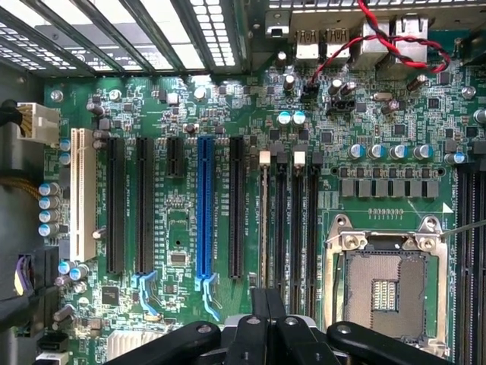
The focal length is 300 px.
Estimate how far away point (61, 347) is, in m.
0.202
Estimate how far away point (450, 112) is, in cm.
18.8
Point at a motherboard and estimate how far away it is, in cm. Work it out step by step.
Location: (209, 189)
Edges: (44, 215), (460, 208)
Size in pixels = √((460 - 44)² + (215 - 208)²) = 416 px
Real size ≈ 27.1 cm
Distance = focal length · real size / size in pixels = 300 · 27.1 / 416 = 19.5 cm
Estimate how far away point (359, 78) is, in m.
0.192
